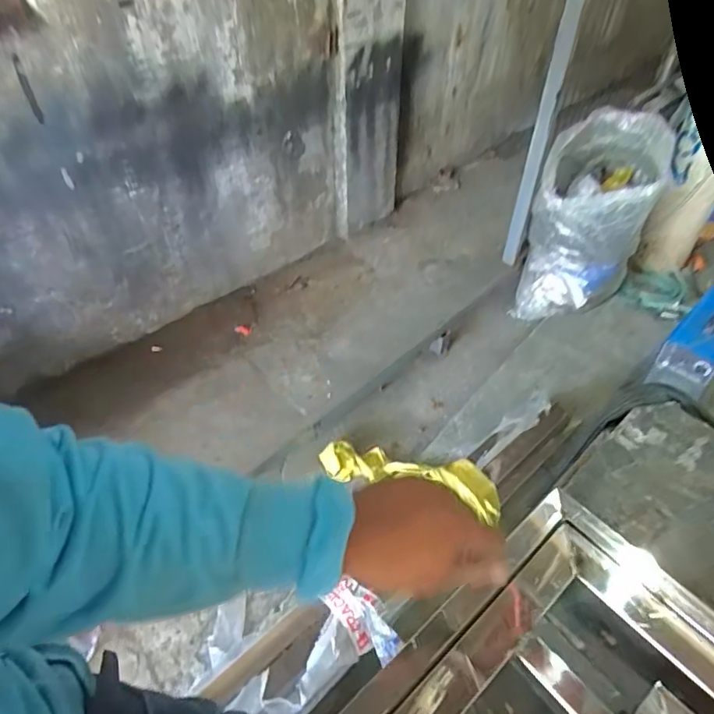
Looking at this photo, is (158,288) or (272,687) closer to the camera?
(272,687)

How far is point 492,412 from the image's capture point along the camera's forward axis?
1444 mm

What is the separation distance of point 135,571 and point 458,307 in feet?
4.695

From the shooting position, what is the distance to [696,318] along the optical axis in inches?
52.06

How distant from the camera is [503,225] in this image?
5.850 ft

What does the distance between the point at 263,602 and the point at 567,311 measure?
4.296ft

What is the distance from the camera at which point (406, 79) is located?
6.684 feet

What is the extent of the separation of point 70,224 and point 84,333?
362 mm

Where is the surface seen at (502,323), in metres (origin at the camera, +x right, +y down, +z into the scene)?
(0.526, -0.120, 1.783)

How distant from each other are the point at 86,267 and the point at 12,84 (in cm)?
48.1

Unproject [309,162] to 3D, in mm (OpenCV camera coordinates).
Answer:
(-181, -746, 1890)

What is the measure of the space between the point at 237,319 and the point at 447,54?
1360mm

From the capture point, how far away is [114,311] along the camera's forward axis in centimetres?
155.9

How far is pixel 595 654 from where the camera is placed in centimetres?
47.7

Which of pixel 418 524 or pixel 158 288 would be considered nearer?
pixel 418 524

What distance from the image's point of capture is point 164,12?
4.215ft

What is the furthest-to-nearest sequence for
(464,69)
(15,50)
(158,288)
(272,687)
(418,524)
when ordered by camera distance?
(464,69) > (158,288) > (15,50) > (272,687) > (418,524)

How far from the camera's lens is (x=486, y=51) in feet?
6.583

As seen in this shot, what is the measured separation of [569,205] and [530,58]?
1029mm

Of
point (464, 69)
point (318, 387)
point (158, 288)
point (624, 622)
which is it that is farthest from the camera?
point (464, 69)

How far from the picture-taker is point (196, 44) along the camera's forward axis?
1.467m

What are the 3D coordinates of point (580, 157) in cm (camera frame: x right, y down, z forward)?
(70.8, -63.2, 156.2)

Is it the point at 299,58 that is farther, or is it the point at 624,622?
the point at 299,58
